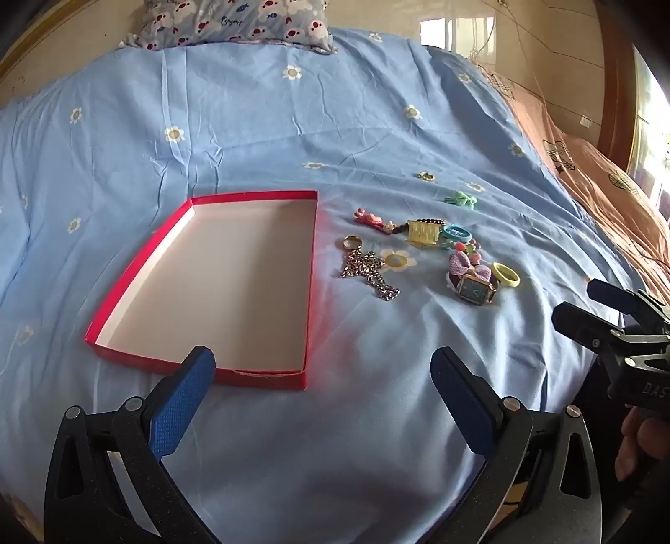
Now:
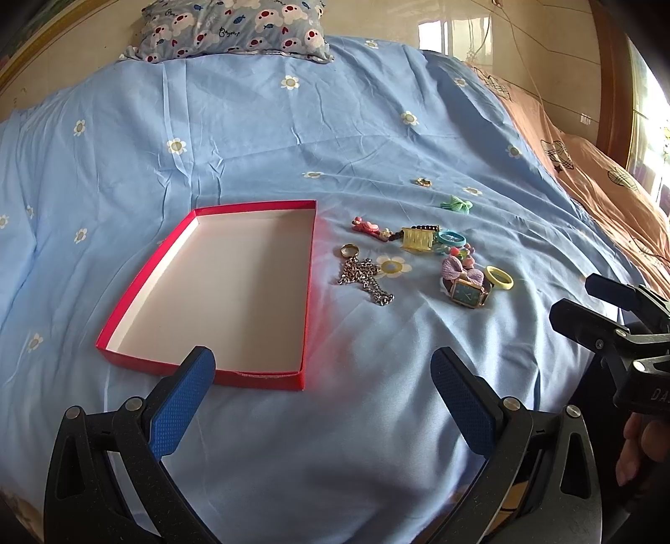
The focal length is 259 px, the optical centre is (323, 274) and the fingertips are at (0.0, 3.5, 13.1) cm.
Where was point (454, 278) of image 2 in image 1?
[462, 274]
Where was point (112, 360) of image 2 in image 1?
[102, 355]
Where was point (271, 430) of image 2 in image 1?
[268, 433]
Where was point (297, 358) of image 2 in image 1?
[300, 356]
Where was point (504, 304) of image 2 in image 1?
[512, 301]
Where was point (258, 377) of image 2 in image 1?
[258, 376]
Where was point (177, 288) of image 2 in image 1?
[171, 279]
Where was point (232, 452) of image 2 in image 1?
[227, 456]
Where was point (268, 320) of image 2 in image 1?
[266, 315]
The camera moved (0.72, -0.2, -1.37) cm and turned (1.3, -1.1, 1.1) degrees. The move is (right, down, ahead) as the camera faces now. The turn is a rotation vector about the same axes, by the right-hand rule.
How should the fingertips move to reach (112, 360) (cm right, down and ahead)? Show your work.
Same point in image 1: (102, 355)
Lens distortion: too large to triangulate
Depth by eye ≈ 17.8 cm
Right of the camera ≈ -20.4 cm
Down from the camera ≈ 8.3 cm
From the fingertips = (right, down, depth) - fingertips = (-20.4, 8.3, 17.8) - (0.0, 3.5, 13.1) = (-20.4, 4.8, 4.7) cm
Between the fingers? no
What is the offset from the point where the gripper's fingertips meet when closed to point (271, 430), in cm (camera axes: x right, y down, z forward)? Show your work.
Same point in image 1: (268, 433)
Lens distortion: noticeable, but triangulation still works here
With the camera's turn undone = (268, 433) rotated by (-1.3, 1.1, -1.1) degrees = (276, 442)
Parallax in y = 442 - 430 = 12 px
Pixels from centre = 442 - 274 = 168 px
Depth = (focal length * move down - pixels from centre * move ahead) / parallax = (259 * (-0.2) - 168 * (-1.37)) / 12 = (-51.8 - (-230.16)) / 12 = 178.36 / 12 = 14.9 cm
Right of the camera ≈ -3.5 cm
Down from the camera ≈ 10.5 cm
From the fingertips = (right, down, depth) - fingertips = (-3.5, 10.5, 14.9) - (0.0, 3.5, 13.1) = (-3.5, 7.0, 1.8) cm
Between the fingers? no
